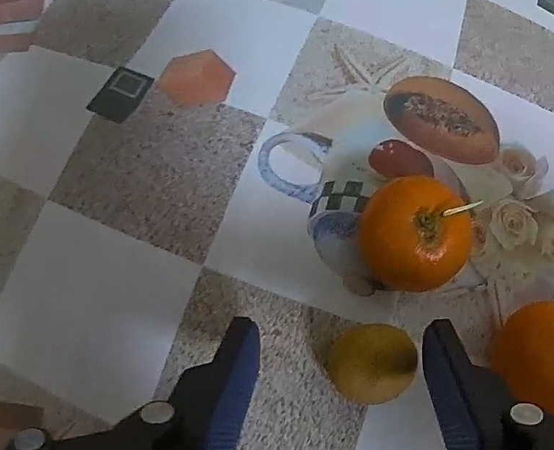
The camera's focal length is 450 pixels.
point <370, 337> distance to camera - 4.9 inches.
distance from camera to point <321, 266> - 5.9 inches.
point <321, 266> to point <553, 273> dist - 3.7 inches.
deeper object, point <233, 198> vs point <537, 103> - Point <537, 103>.
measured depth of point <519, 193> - 6.5 inches.
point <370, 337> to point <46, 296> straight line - 4.3 inches.
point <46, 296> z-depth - 5.5 inches.
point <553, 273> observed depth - 6.0 inches.
